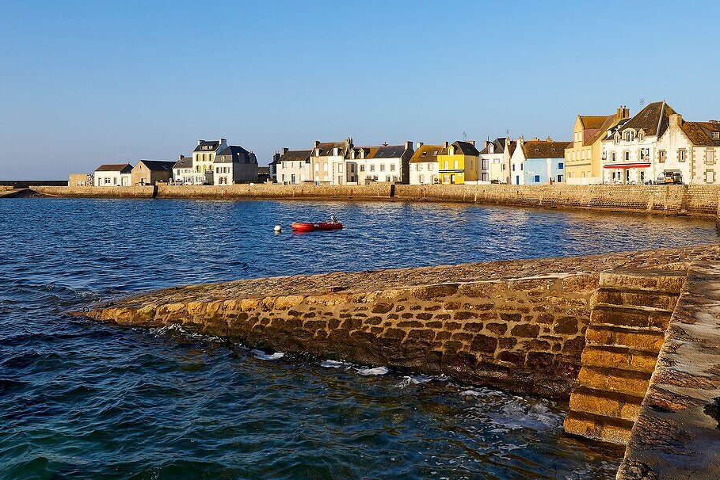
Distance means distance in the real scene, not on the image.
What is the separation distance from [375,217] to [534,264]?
4972 cm

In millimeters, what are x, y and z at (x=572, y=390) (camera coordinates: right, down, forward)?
(3225, 2277, 8784)

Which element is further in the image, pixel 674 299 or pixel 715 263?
pixel 715 263

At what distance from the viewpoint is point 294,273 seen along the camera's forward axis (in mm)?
25824

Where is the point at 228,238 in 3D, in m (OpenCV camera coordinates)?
(-9.88, -0.10, 43.32)

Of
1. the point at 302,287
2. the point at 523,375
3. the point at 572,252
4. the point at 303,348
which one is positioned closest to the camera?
the point at 523,375

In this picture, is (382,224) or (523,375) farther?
(382,224)

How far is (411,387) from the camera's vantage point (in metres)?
10.5

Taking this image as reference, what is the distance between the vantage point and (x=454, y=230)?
46.3 metres

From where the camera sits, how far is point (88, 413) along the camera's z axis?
9.99 meters

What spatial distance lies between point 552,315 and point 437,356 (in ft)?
7.63

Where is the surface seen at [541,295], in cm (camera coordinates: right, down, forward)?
(326, 100, 1035)

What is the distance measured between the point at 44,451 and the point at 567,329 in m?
8.43

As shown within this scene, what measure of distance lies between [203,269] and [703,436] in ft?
81.9

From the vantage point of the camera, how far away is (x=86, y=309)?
17.5 m

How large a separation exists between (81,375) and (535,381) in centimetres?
894

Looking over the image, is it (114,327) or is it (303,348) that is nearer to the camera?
(303,348)

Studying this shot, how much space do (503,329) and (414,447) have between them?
3219 millimetres

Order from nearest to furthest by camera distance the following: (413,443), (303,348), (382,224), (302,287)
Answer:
(413,443), (303,348), (302,287), (382,224)

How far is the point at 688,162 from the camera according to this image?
6786cm

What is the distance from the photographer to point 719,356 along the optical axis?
18.8 feet

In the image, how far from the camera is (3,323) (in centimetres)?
1646

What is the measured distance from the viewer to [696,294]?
8307 millimetres
